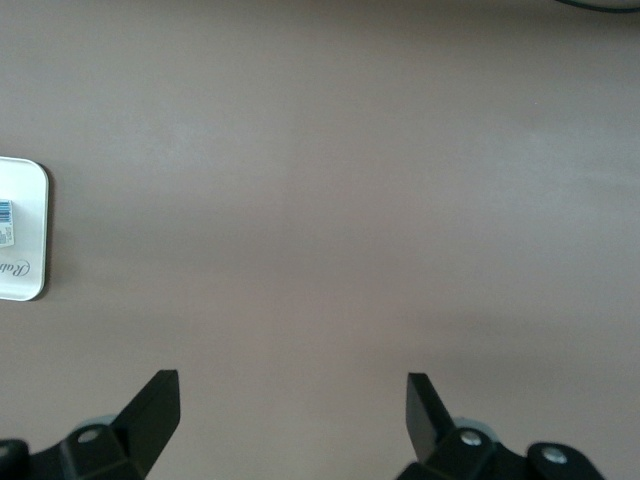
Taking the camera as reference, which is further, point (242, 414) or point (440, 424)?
point (242, 414)

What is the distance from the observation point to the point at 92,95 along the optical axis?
1.918 feet

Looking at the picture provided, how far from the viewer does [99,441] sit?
0.10m

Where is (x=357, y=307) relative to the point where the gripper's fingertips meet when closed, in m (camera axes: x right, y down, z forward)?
(0.066, 0.044, 0.443)

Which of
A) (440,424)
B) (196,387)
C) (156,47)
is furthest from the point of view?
(196,387)

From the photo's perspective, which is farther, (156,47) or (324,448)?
(324,448)

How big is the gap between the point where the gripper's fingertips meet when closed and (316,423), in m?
0.52

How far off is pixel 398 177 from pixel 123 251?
0.44 m

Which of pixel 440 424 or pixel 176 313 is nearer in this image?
pixel 440 424

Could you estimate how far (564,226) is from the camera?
589mm

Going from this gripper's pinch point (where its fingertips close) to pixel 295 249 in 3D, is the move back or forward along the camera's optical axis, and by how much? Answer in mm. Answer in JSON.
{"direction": "forward", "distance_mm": 437}

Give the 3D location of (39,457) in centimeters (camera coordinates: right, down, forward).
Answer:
(-7.7, 5.9, 10.5)

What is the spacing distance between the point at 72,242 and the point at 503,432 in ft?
2.47

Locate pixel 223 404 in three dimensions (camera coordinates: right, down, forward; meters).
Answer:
(-0.161, 0.265, 0.626)

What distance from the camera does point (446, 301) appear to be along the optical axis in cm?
60.3

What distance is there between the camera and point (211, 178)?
59.3 centimetres

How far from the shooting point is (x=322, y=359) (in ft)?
2.02

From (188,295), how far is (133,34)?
15.92 inches

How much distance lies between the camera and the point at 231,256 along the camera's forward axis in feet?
1.98

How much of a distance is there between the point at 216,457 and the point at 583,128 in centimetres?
77.7

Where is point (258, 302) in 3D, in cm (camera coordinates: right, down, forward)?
(-10.1, 9.6, 60.9)

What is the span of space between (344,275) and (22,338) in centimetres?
53.2

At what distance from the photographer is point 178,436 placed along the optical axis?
2.077 feet

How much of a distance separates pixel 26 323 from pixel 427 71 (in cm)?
74.4

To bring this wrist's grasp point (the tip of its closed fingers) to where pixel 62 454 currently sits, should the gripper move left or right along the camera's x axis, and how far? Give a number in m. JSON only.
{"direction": "left", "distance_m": 0.057}

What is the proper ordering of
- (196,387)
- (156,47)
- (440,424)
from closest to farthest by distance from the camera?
(440,424)
(156,47)
(196,387)

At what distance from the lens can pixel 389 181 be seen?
1.929ft
